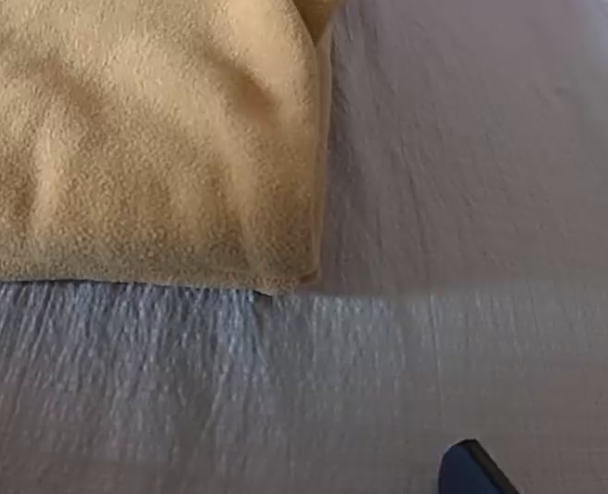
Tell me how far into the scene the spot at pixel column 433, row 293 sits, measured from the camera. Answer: ~14.6 centimetres
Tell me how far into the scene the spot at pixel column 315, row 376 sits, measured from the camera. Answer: ~12.4 centimetres
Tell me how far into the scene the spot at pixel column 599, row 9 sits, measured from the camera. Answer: ~32.9 centimetres
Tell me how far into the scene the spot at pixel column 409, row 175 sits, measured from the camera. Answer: ~17.9 centimetres
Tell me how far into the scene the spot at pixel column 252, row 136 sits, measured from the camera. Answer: ~11.2 centimetres
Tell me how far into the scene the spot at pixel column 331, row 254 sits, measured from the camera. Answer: ~15.0 centimetres
